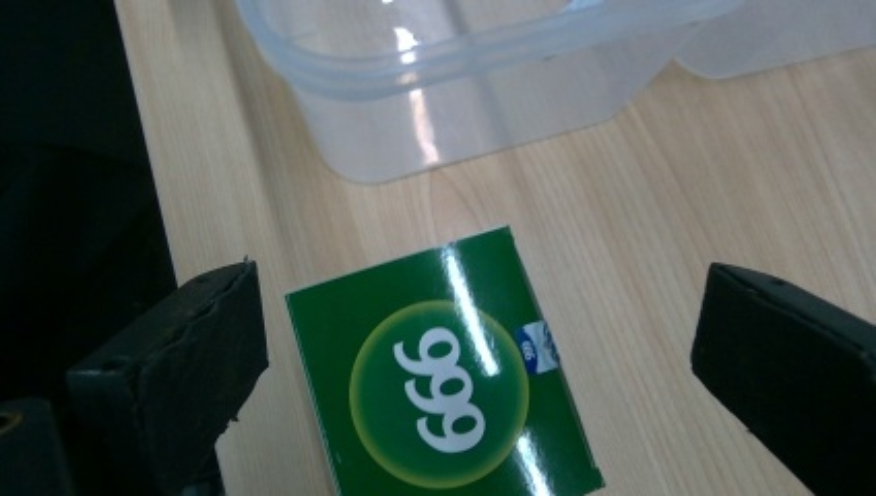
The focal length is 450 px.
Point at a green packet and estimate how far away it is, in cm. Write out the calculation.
Pixel: (449, 416)
Opposite edges: (320, 428), (556, 356)
Span in the image = sqrt((556 - 320)^2 + (428 - 356)^2) = 247 px
Real span: about 7.5 cm
Depth = focal length * real span / span in the image = 450 * 7.5 / 247 = 13.7 cm
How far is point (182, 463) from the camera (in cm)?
6.3
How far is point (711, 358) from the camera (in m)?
0.084
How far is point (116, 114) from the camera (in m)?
0.241
